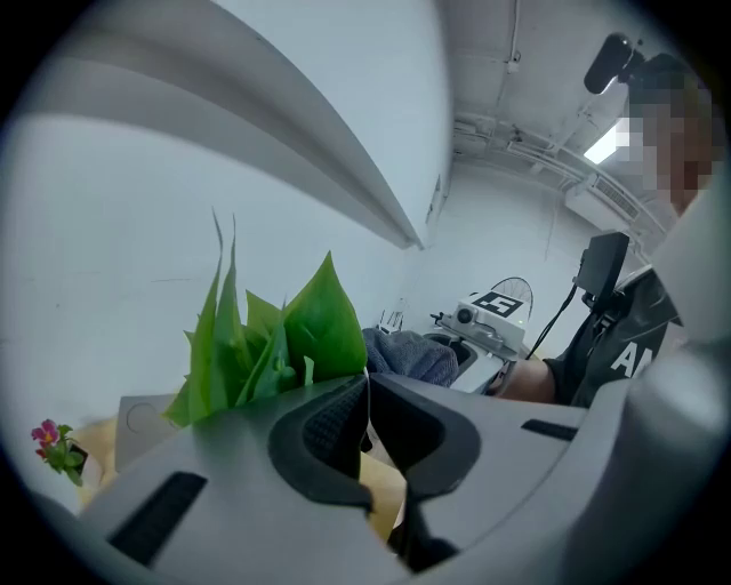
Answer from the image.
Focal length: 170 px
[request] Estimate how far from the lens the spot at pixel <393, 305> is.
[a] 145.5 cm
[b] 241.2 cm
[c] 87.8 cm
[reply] b
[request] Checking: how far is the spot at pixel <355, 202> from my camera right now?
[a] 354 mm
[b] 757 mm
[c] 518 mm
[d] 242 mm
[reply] b
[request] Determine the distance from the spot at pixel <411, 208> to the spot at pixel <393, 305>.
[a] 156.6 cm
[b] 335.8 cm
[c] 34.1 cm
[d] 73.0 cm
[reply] a
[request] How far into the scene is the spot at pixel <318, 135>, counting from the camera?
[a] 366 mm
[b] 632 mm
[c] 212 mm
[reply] a
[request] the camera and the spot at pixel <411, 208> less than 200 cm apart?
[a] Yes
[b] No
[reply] a
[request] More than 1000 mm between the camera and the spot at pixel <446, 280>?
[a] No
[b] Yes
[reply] b
